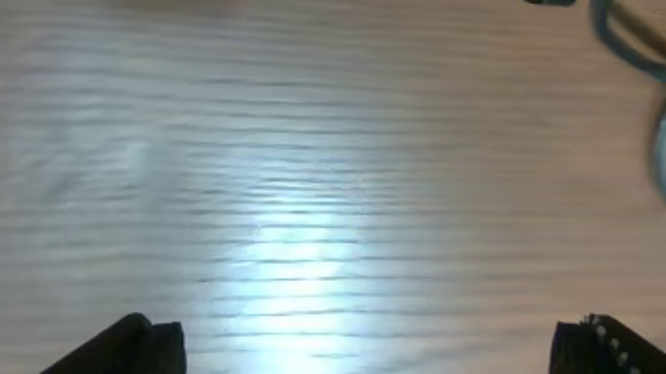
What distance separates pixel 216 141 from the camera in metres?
0.176

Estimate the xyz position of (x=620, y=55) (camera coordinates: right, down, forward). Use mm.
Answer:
(93, -42, 187)

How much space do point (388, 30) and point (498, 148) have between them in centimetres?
5.6

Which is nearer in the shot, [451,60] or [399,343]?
[451,60]

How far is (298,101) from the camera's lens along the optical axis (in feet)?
0.573

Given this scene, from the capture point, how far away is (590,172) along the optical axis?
0.208 m

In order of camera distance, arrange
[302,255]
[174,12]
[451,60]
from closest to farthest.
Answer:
[174,12] → [451,60] → [302,255]

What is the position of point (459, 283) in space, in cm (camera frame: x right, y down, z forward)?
(4.6, 3.4, 21.9)

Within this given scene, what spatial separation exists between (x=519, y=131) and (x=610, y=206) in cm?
5.3

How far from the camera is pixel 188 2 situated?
156mm

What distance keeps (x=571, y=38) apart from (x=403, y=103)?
57 mm

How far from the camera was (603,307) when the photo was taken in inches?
9.49

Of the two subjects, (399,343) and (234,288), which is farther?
(399,343)

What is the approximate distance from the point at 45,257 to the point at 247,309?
0.208 feet

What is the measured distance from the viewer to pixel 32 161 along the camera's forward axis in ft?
0.553

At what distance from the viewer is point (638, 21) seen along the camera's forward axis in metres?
0.183

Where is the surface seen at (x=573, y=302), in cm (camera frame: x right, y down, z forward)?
(9.4, 4.5, 23.6)

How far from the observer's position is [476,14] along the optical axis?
0.172 meters

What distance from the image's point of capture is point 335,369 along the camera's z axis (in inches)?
8.94

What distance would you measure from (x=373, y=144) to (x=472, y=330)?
3.56 inches

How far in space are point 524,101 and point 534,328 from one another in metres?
0.097

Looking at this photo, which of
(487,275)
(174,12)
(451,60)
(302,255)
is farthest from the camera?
(487,275)

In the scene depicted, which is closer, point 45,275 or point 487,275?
point 45,275
